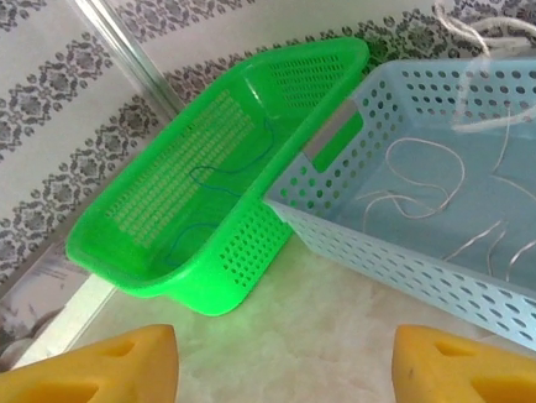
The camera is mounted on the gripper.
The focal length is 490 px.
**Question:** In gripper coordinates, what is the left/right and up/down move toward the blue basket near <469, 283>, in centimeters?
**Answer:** Right: 11.1 cm, down: 11.6 cm

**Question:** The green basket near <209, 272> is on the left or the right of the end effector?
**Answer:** Left

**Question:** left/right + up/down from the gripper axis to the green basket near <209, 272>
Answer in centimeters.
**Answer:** Left: 6.4 cm, down: 19.6 cm

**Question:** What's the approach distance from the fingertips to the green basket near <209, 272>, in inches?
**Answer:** 10.7 in

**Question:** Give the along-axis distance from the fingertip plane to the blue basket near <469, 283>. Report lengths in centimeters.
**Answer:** 16.0 cm

